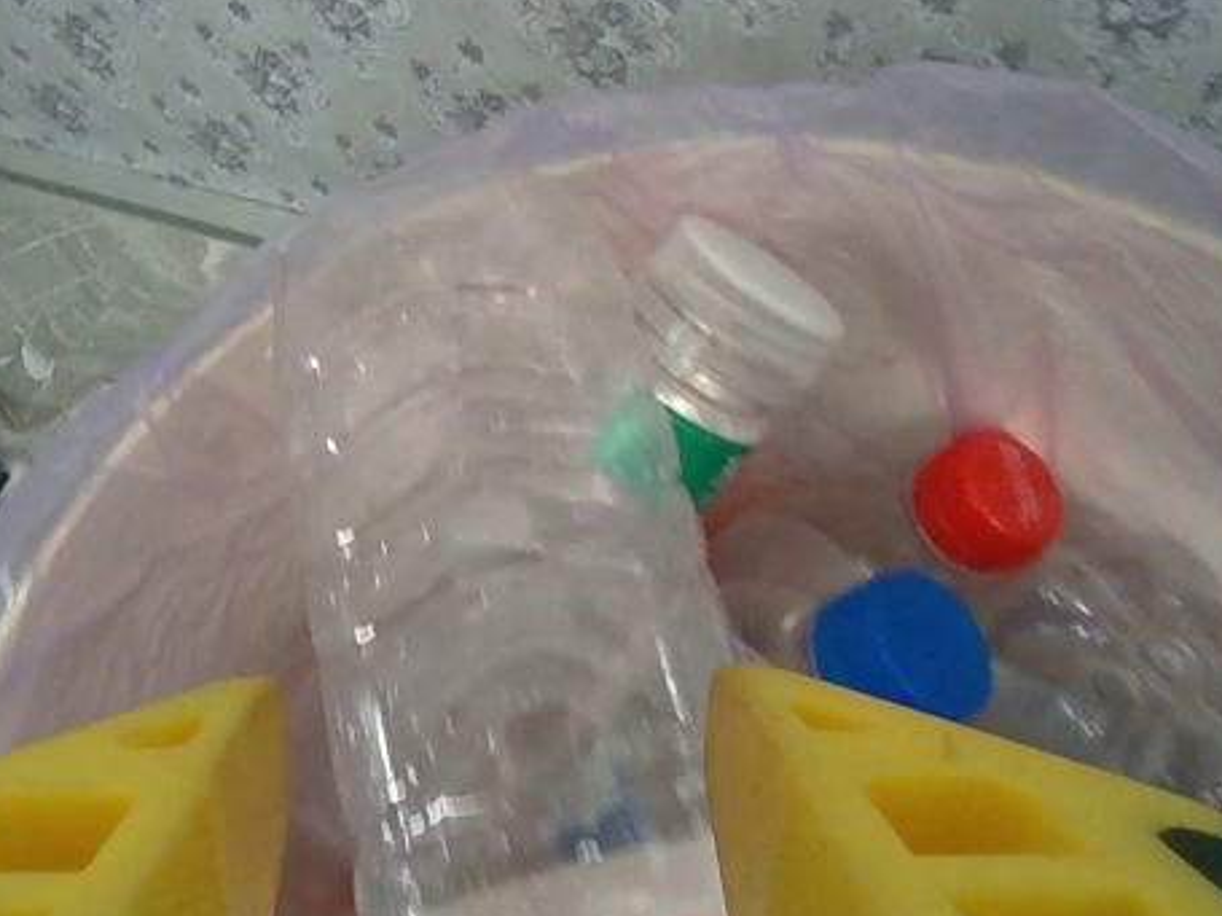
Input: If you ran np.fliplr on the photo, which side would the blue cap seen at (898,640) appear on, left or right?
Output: left
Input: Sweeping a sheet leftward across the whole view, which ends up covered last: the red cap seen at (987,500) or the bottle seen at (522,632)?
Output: the bottle
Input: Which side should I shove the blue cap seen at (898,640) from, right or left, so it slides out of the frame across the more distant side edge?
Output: right
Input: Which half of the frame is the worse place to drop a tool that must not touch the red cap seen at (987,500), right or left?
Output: right
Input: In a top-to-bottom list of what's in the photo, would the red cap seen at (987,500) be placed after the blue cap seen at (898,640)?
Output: no
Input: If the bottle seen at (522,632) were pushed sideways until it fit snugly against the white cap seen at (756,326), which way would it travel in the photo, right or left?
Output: right
